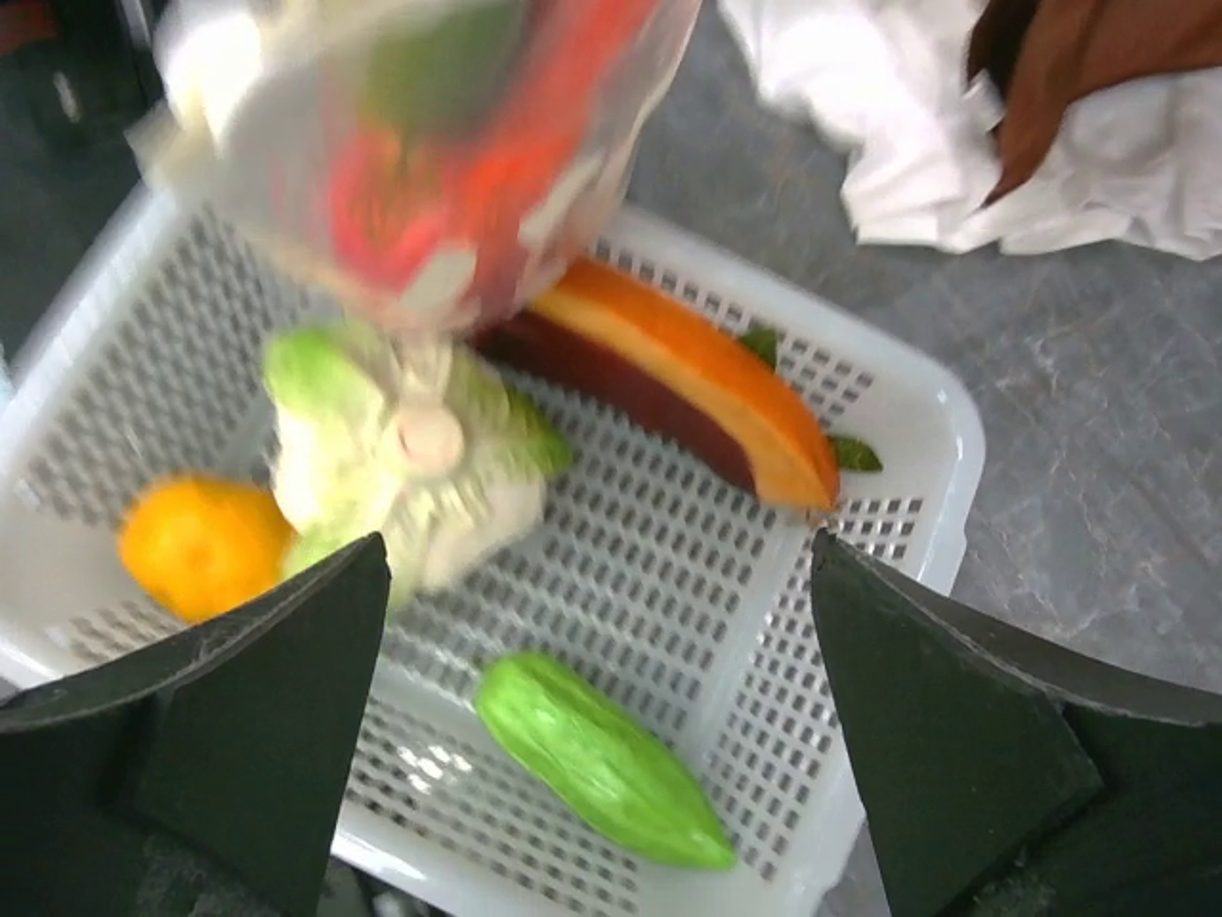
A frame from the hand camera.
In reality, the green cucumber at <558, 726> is 4.3cm wide.
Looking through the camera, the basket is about 38.0cm away.
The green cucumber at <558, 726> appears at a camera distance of 30.9cm.
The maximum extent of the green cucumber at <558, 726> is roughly 12.3cm.
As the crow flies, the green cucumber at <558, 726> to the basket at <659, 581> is 9.8cm.
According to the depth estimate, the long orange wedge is 31.8cm from the camera.
